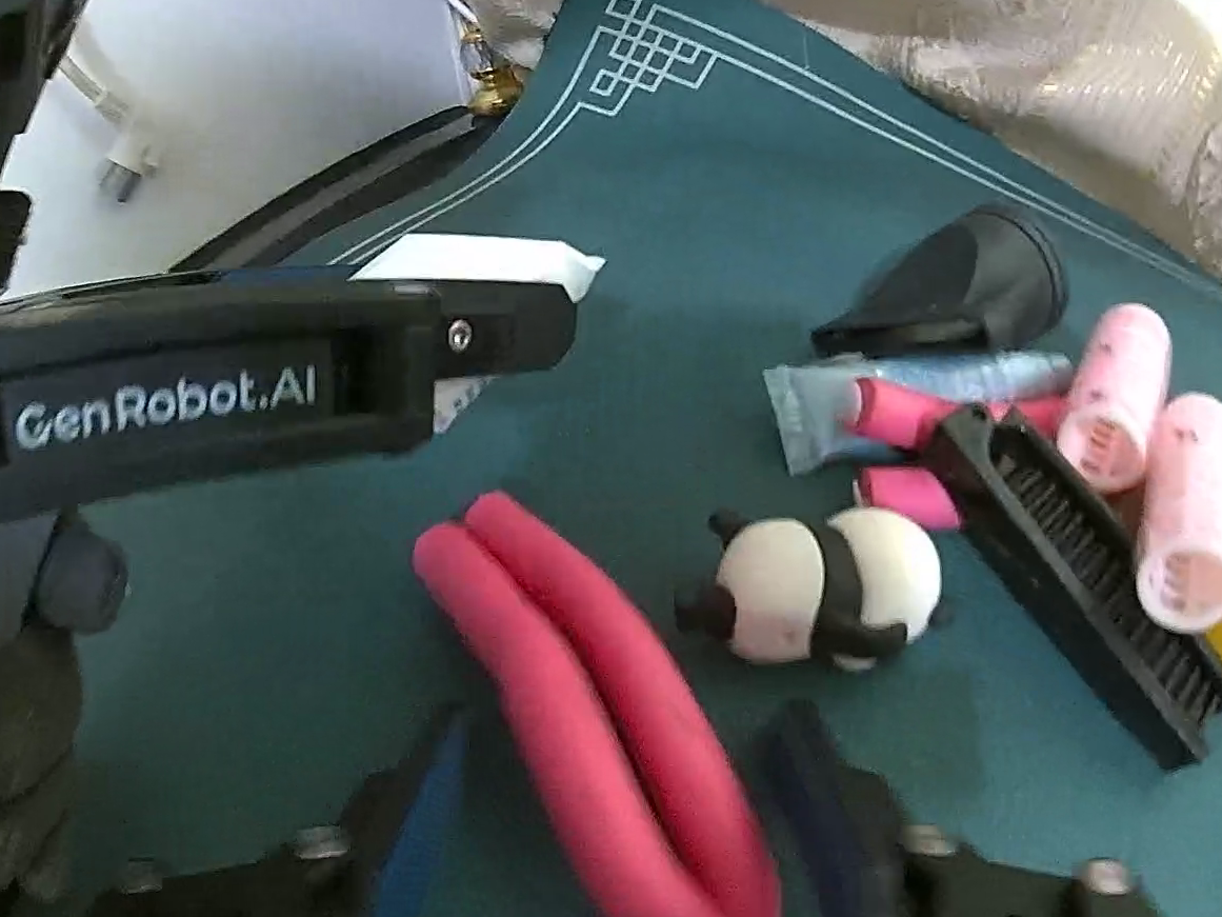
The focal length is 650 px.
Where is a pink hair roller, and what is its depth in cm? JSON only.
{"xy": [677, 870], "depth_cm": 8.8}
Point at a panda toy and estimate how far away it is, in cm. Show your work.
Position in the image: (846, 589)
Edges: (803, 659), (812, 523)
Span in the image = √((812 - 803)² + (659 - 523)²) = 136 px
Real span ≈ 2.5 cm
Distance = focal length · real span / span in the image = 650 · 2.5 / 136 = 11.9 cm
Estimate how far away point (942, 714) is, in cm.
11.7
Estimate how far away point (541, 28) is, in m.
0.283
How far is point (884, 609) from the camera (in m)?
0.110
